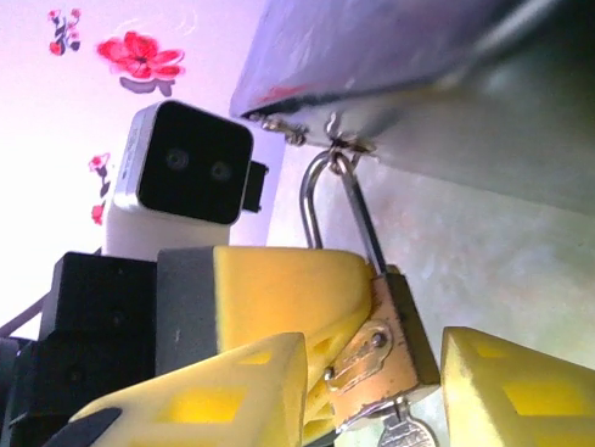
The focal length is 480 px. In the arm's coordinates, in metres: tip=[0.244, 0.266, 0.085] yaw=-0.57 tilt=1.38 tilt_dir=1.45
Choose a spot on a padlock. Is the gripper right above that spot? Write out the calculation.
Padlock: at (397, 328)
Where the gripper would land: (410, 356)
Offset right in the picture ≈ -0.003 m
Offset up in the picture ≈ 0.006 m
Picture right, in the arm's axes = (cos(yaw), sin(yaw)) = (cos(-0.57), sin(-0.57)) = (0.842, -0.540)
Picture up, in the arm's axes = (-sin(yaw), cos(yaw)) = (0.540, 0.842)
Move = offset right * picture right + offset up * picture up = -0.003 * (0.842, -0.540) + 0.006 * (0.540, 0.842) = (0.001, 0.007) m
New position = tip + move = (0.244, 0.266) + (0.001, 0.007) = (0.245, 0.273) m
Length of the move = sqrt(0.001^2 + 0.007^2) = 0.007 m
Lined up (within 0.02 m)? 0.007 < 0.02, so yes
